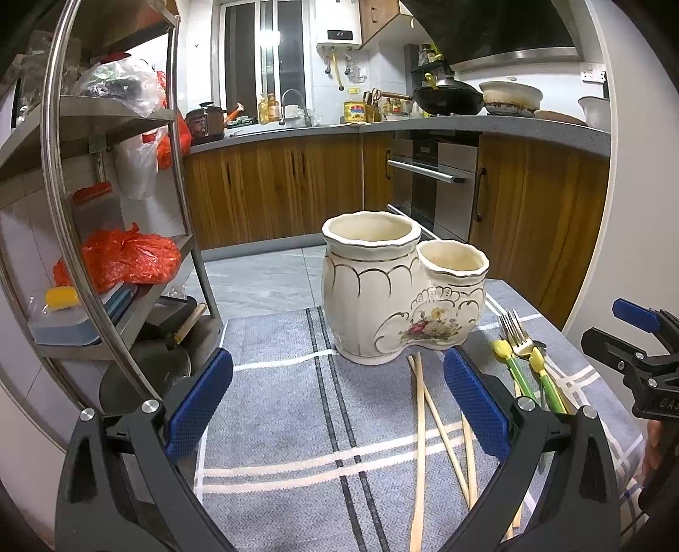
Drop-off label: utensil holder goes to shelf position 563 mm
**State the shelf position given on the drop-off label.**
563 mm

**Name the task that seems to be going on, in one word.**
Tidying

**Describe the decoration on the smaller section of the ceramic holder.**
It has a painted bunch of flowers with scalloped lines above it.

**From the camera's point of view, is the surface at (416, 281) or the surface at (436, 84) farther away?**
The surface at (436, 84)

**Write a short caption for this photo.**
Robot gripper over a kitchen table

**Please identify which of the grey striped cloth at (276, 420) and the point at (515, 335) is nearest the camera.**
The grey striped cloth

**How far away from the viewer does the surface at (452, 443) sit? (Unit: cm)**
16.7 cm

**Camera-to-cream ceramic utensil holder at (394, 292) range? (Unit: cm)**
20.1 cm

